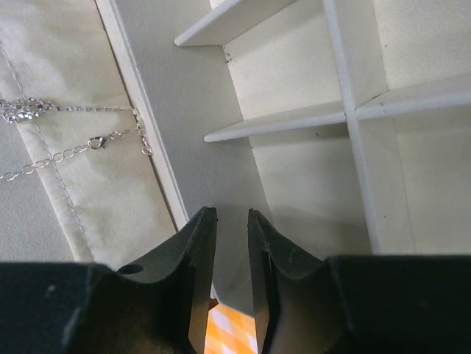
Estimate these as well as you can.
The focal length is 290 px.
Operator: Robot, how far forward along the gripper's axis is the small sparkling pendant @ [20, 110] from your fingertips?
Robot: 2.3 cm
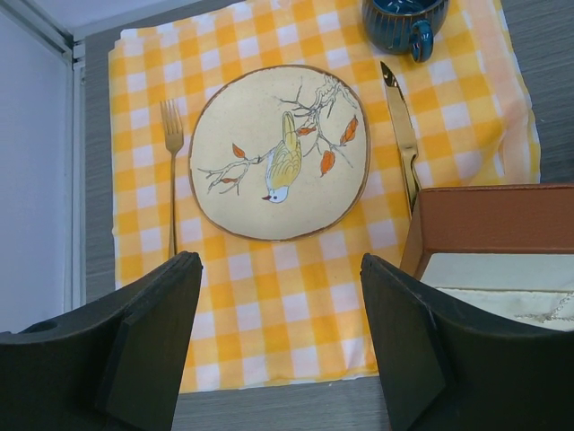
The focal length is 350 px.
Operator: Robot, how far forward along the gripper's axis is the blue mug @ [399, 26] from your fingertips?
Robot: 27.9 cm
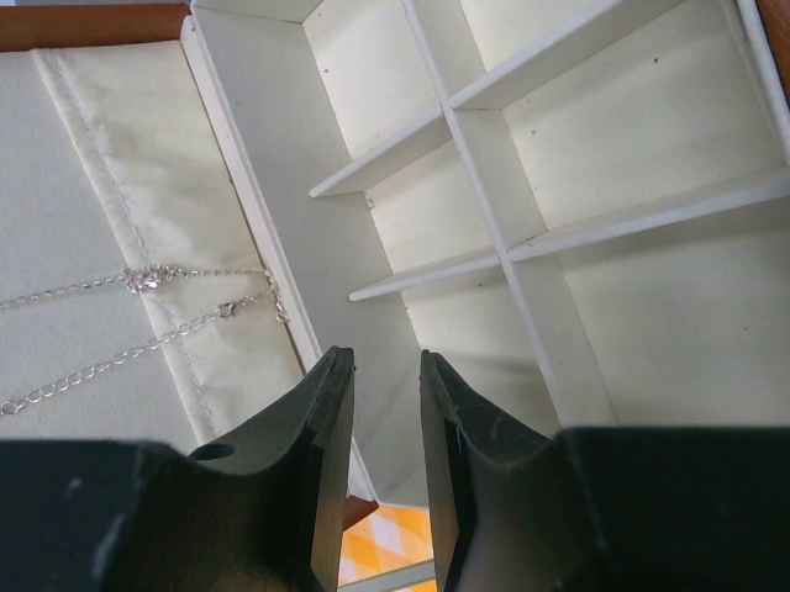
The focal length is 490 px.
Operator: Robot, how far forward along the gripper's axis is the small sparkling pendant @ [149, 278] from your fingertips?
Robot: 4.8 cm
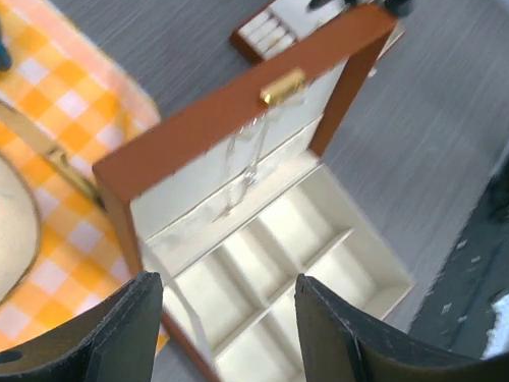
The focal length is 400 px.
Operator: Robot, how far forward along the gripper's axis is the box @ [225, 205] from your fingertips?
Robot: 17.3 cm
